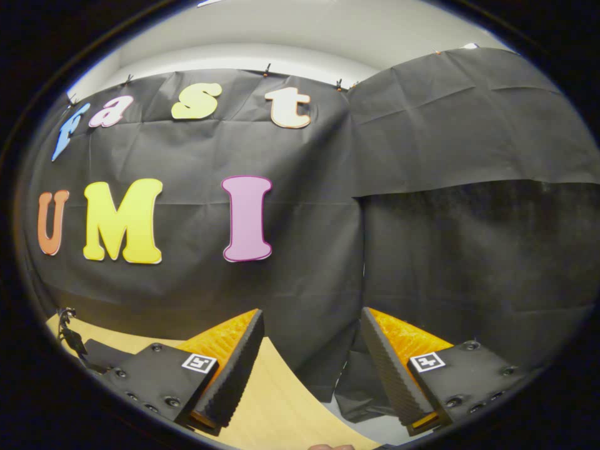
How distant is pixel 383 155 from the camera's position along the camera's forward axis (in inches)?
28.25

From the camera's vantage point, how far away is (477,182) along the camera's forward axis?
0.43 meters

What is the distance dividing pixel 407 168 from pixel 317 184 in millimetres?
364

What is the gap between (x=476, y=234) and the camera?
44.1cm

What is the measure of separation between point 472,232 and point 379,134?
1.889ft

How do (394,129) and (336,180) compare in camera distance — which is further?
(336,180)

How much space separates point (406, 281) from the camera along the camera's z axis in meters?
0.66

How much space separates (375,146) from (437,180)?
1.115ft

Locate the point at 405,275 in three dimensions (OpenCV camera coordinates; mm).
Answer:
(403, 219, 672)

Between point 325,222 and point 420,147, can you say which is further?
point 325,222

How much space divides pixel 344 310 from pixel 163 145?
3.574 feet

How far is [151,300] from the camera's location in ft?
1.70

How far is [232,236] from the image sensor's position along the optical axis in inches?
25.20

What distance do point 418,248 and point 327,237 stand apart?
367 mm

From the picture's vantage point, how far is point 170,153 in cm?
57.8

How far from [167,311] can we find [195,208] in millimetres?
444

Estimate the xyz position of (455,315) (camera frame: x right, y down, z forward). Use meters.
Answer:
(0.531, 0.353, 0.468)

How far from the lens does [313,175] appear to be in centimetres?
79.5

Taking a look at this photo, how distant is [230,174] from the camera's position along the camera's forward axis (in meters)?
0.66

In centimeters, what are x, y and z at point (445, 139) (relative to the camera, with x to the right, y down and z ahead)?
(47.1, -32.9, 47.3)

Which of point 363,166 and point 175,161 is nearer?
point 175,161
